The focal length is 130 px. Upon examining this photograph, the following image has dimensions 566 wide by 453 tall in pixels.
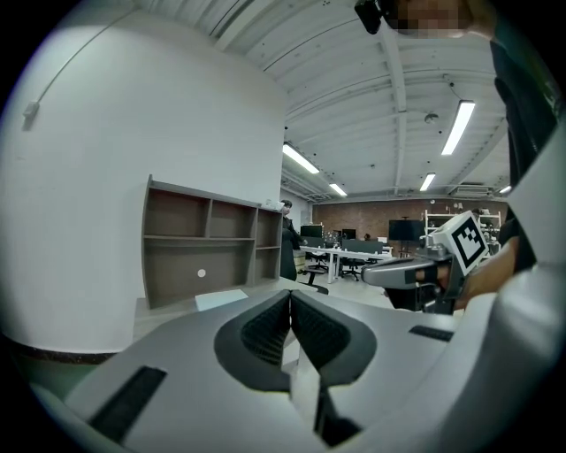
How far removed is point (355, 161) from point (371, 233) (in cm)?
300.8

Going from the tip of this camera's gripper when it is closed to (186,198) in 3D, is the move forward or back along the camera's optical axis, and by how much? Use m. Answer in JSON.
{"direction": "forward", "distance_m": 0.527}

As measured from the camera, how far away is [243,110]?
0.881 meters

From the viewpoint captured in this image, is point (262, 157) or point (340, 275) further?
point (340, 275)

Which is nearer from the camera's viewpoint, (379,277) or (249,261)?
(379,277)

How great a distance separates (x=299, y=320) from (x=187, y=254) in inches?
31.93

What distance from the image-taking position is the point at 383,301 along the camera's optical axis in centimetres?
181.4

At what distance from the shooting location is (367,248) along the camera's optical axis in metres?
2.374

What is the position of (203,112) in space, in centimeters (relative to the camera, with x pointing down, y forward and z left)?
(-77.0, 65.0, 54.7)

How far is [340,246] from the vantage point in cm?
298.8

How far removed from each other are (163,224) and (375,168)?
166.25 inches

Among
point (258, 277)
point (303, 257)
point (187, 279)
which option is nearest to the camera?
point (187, 279)

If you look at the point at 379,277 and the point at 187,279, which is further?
the point at 187,279

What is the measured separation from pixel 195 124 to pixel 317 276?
3.584m

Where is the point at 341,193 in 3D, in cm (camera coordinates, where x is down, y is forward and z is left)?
(-115.9, 431.4, -194.7)

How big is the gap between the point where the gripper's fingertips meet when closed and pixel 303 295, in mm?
16

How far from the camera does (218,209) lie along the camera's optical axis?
2.650 ft

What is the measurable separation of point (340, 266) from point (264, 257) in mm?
2978

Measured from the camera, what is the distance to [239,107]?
84.6 centimetres

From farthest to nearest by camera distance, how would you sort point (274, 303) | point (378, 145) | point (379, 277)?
1. point (378, 145)
2. point (379, 277)
3. point (274, 303)

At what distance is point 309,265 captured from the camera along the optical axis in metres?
3.959

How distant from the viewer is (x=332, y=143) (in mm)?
2404

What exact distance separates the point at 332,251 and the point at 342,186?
2.912 meters

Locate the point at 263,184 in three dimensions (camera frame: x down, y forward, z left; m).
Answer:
(-0.359, 1.086, 0.186)

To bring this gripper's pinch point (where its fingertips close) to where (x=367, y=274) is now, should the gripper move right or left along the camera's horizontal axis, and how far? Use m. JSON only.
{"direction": "right", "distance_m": 0.106}

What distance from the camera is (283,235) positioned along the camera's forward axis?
1.630 metres

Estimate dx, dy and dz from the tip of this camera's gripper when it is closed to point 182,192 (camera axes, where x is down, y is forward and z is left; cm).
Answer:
(-21.7, 42.1, 49.3)
